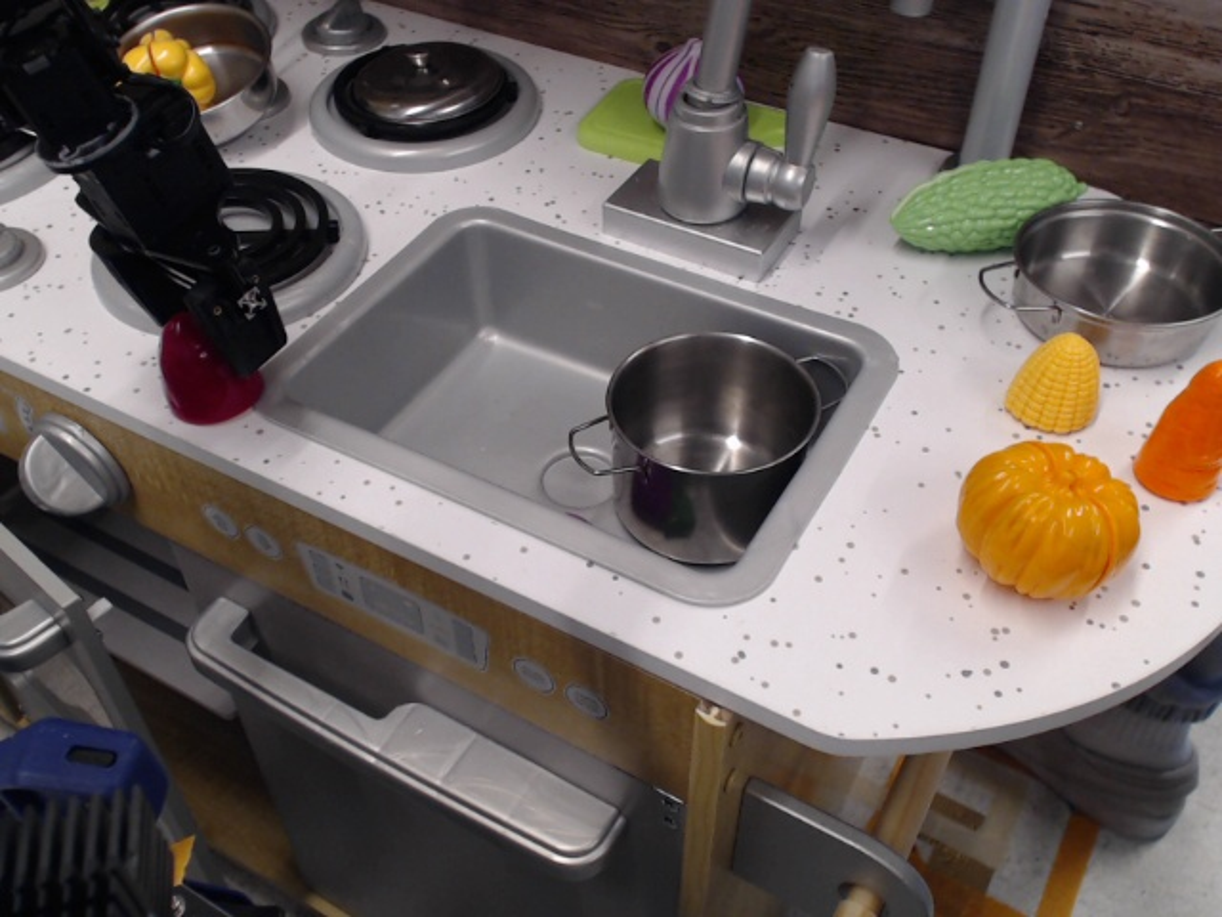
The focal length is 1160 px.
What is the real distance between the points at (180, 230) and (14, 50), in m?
0.083
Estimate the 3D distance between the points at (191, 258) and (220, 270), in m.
0.014
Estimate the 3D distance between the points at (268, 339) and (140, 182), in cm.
8.2
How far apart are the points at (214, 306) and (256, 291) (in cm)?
1.7
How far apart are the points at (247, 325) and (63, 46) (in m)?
0.124
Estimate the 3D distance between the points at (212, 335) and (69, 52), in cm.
11.5
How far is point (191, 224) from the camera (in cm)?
45.4
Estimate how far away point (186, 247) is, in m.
0.445
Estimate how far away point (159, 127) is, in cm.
43.3
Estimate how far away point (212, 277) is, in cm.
44.8
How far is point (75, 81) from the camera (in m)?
0.403
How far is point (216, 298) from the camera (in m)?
0.450
